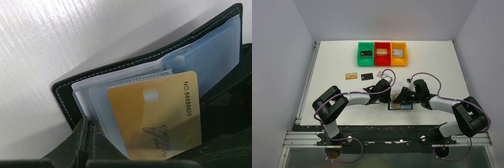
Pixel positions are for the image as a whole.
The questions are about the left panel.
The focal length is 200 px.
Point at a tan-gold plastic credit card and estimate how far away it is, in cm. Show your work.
Pixel: (155, 118)
Edges: (118, 127), (199, 110)
Apparent size = sqrt((199 - 118)**2 + (127 - 110)**2) = 83 px
True size ~ 5.3 cm
Distance = focal length * true size / apparent size = 200 * 5.3 / 83 = 12.8 cm
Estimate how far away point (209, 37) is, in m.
0.129
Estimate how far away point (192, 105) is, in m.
0.121
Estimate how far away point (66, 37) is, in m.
0.134
